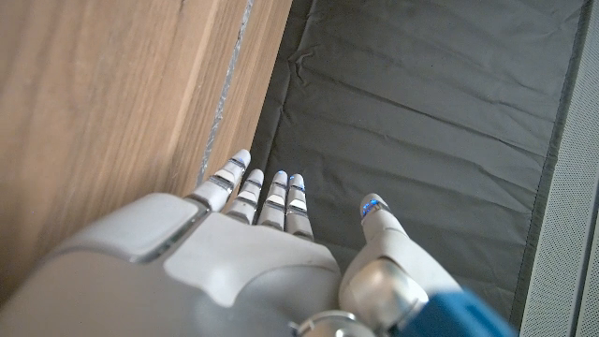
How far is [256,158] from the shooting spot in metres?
0.526

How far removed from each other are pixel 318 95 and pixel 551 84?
2.221 feet

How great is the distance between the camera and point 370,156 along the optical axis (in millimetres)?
550

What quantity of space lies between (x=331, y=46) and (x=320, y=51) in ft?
0.108

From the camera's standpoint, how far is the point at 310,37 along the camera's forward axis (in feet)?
1.809

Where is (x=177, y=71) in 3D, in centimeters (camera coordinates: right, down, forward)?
(-10.0, -7.7, 16.7)

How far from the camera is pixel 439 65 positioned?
0.578 metres

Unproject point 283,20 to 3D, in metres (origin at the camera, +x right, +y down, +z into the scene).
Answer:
(-0.046, -0.336, 0.489)

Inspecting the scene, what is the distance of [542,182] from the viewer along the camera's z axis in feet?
1.925

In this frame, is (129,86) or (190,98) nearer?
(129,86)

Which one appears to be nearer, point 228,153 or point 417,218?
point 228,153

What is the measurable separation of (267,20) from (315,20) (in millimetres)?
250

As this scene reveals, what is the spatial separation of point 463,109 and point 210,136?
65.4 cm

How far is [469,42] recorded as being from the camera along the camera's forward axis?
58.8 centimetres

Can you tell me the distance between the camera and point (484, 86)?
0.586m

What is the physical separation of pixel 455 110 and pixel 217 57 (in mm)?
621

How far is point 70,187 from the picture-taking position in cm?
10.8

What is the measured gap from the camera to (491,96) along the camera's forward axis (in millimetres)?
586

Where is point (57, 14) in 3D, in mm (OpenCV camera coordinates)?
(-98, -60, 84)

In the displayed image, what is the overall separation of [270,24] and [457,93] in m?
0.521

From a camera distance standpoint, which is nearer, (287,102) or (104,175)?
(104,175)

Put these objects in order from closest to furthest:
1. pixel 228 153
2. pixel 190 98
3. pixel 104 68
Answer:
pixel 104 68 < pixel 190 98 < pixel 228 153

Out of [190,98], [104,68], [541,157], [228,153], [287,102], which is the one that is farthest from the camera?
[541,157]
